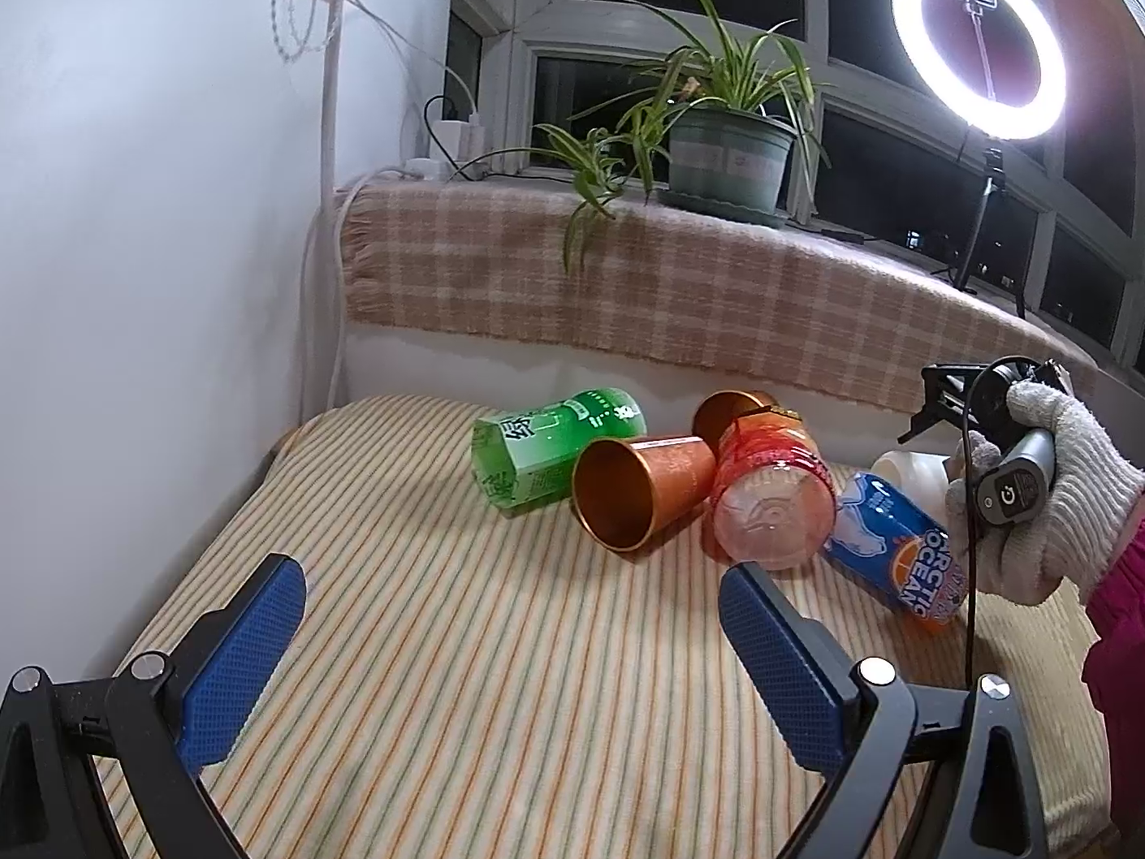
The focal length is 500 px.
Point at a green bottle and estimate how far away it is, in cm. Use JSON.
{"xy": [555, 456], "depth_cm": 31.9}
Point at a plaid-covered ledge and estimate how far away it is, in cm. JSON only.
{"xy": [668, 298], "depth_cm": 40.3}
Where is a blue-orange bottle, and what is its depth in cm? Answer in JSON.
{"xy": [896, 550], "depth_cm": 24.3}
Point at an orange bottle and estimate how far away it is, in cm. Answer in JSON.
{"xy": [770, 497], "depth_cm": 26.8}
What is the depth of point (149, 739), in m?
0.047
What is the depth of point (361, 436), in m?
0.411
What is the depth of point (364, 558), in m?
0.288
